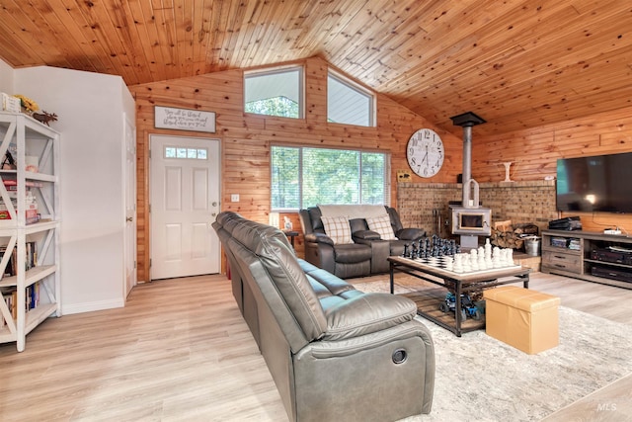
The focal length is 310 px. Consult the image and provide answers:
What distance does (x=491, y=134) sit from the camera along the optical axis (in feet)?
19.9

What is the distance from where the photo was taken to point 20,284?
7.63 ft

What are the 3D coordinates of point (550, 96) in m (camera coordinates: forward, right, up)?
(4.48, 3.37, 1.65)

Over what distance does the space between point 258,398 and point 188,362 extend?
27.3 inches

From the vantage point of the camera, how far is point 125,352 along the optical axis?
2314 mm

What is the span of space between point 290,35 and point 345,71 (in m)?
1.72

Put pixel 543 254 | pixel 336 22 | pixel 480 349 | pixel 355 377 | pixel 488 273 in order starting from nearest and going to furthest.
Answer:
pixel 355 377 < pixel 480 349 < pixel 488 273 < pixel 336 22 < pixel 543 254

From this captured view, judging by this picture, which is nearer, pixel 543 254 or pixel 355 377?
pixel 355 377

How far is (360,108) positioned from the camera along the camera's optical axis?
19.2 ft

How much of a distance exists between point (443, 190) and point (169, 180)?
509 cm

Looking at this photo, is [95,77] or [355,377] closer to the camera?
[355,377]

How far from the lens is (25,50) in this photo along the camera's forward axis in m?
2.76

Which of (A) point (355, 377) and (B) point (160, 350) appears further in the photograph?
(B) point (160, 350)

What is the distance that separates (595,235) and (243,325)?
15.2 ft

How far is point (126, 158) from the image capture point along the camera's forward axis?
3.53m

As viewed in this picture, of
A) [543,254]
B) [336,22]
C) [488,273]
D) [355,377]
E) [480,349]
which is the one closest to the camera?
[355,377]

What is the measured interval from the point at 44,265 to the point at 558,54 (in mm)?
6022

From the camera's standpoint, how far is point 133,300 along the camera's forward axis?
348cm

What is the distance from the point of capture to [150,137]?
14.2 feet

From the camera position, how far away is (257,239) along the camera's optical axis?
134 centimetres

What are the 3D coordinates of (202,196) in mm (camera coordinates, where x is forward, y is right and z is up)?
(4578, -1662, 218)

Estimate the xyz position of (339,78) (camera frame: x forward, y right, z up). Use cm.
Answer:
(564, 42, 240)

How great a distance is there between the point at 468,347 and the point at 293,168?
3726 millimetres
